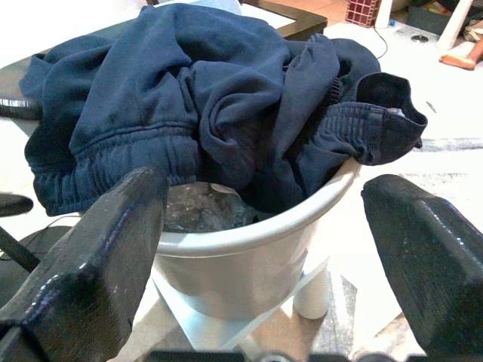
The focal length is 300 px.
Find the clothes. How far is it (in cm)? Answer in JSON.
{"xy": [219, 99], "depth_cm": 22.5}
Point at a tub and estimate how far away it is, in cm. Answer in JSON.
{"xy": [249, 250], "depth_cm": 22.9}
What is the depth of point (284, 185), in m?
0.261
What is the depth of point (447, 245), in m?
0.063
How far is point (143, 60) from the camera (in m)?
0.235
